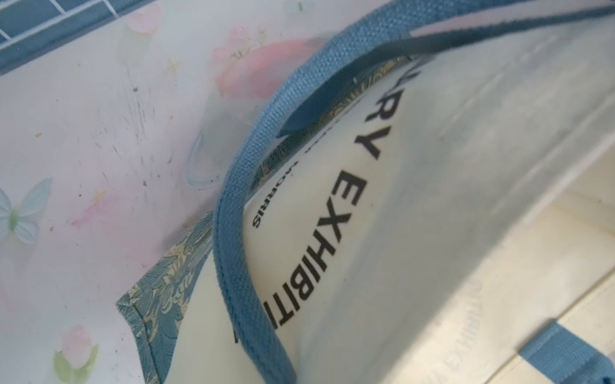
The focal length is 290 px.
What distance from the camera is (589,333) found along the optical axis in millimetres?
223

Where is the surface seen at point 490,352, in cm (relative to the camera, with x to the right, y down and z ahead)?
(15.3, 12.6, 23.3)

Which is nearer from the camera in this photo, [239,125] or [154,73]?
[239,125]

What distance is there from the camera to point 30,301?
12.81 inches

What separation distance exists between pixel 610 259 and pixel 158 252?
415mm

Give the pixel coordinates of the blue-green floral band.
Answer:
(167, 276)

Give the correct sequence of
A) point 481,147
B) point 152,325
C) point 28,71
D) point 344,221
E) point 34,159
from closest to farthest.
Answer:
1. point 481,147
2. point 344,221
3. point 152,325
4. point 34,159
5. point 28,71

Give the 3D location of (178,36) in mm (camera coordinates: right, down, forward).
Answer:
(-187, -207, 430)

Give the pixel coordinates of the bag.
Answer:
(467,180)

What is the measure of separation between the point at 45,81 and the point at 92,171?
6.64 inches

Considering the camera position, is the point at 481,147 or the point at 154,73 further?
the point at 154,73

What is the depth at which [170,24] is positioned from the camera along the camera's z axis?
438 millimetres

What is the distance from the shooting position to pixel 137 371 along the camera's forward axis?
0.293 meters

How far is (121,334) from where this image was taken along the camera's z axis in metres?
0.307

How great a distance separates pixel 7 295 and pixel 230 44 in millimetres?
425

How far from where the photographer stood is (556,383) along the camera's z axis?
0.231 meters

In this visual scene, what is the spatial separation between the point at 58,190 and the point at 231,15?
32.9 centimetres

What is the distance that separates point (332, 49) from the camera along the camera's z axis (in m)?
0.129

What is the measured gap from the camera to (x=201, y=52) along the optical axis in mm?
419
